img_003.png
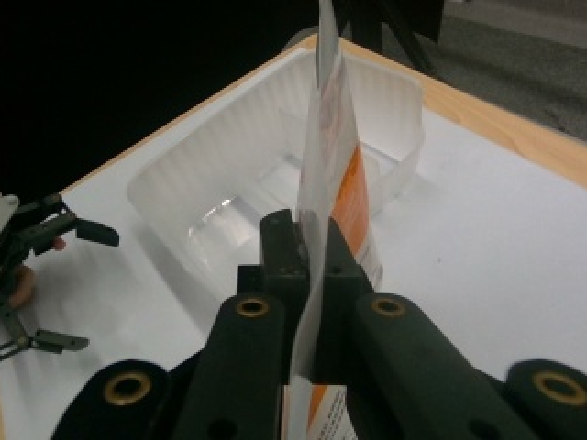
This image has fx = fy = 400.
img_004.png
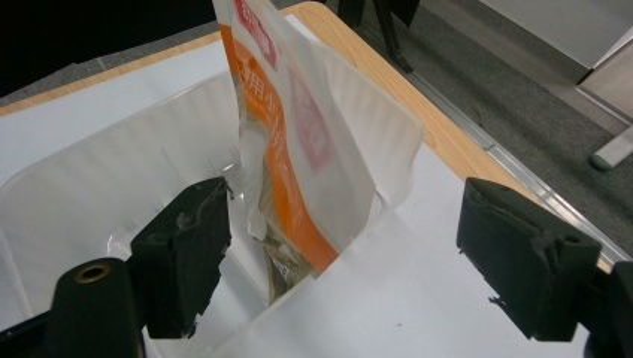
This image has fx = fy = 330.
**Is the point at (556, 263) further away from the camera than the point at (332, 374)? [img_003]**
yes

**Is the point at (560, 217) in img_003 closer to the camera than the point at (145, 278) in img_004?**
no

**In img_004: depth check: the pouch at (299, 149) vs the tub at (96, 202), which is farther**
the tub

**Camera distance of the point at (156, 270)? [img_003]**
38.0 centimeters

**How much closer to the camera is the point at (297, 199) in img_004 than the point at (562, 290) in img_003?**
16.4 centimeters

